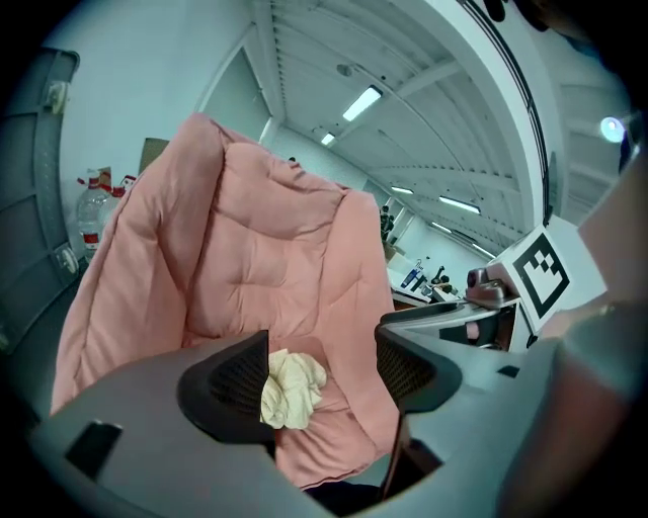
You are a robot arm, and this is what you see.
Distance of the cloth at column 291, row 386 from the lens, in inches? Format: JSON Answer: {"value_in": 9.2}
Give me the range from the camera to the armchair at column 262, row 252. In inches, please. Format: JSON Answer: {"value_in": 15.9}
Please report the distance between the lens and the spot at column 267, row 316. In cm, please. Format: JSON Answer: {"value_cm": 39.6}
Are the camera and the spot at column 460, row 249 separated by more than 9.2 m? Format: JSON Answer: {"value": false}
